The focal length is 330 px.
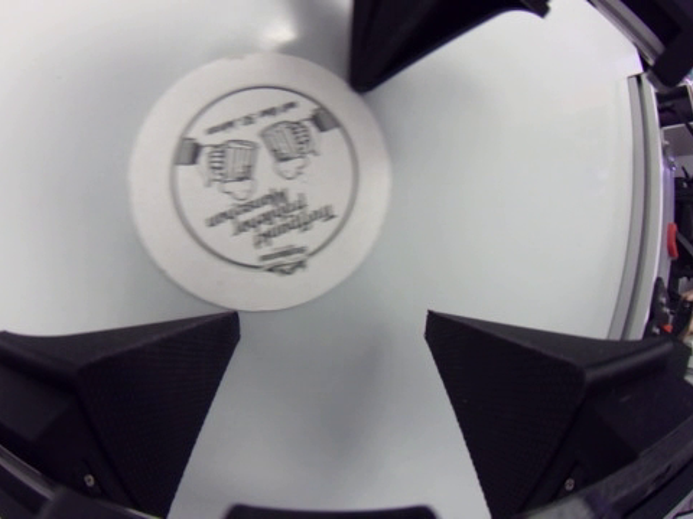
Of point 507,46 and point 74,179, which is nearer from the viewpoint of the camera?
point 74,179

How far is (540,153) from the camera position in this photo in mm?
171

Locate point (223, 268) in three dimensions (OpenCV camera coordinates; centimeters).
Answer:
(-4.4, 0.4, 11.1)

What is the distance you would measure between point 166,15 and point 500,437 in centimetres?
18.4

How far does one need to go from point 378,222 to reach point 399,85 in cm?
6.3

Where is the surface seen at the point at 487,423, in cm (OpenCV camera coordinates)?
(3.7, 4.4, 7.4)

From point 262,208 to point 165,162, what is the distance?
0.040 meters

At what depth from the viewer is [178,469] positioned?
68 millimetres

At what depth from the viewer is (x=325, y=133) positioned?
0.121 m

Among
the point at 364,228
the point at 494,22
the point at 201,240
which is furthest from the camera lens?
the point at 494,22

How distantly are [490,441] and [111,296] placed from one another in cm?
12.9

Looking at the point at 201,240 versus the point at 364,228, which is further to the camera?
the point at 364,228

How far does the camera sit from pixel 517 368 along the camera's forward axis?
0.210 feet

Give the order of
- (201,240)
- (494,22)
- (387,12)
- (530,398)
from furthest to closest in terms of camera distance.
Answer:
(494,22), (201,240), (387,12), (530,398)

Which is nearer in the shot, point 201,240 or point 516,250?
point 201,240

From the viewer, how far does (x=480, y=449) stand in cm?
7.5

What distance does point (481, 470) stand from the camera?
0.238 feet

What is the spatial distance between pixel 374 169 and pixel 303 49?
0.059 meters

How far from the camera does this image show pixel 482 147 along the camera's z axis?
15.1 centimetres

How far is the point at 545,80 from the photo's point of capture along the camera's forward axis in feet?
0.569

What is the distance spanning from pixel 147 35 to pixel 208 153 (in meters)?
0.061

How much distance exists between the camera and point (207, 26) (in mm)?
98

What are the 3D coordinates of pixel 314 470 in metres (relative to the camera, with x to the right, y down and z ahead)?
(-0.014, 0.101, 0.132)
